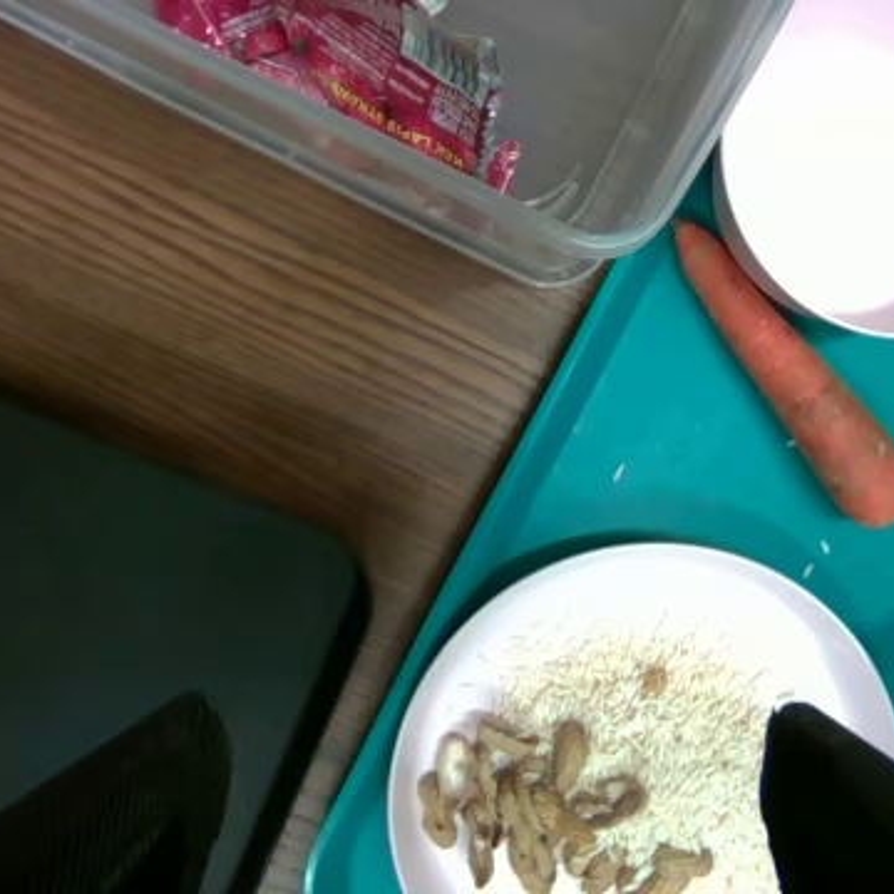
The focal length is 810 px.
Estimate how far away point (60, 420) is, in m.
0.287
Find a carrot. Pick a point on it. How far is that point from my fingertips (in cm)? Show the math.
Where the fingertips would meet: pixel (490, 735), depth ~ 9.5 cm
Carrot: pixel (848, 445), depth ~ 27.8 cm
Forward = object depth - fingertip depth = 27.8 - 9.5 = 18.3 cm
Right of the fingertips ~ 12.2 cm
Down from the fingertips ~ -3.5 cm
Total distance = sqrt(forward**2 + right**2 + down**2) = sqrt(18.3**2 + 12.2**2 + (-3.5)**2) = 22.3 cm
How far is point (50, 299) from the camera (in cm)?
28.7
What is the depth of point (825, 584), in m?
0.304
